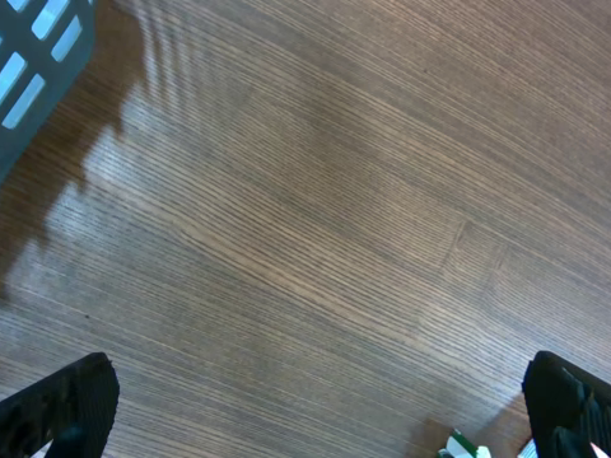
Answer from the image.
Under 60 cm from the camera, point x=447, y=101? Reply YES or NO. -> YES.
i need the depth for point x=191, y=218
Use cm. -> 24.4 cm.
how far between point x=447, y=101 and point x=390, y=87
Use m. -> 0.042 m.
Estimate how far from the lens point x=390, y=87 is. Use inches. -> 10.6 in.
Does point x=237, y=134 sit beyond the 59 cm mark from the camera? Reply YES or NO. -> NO.
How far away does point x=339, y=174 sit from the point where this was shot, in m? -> 0.261 m.
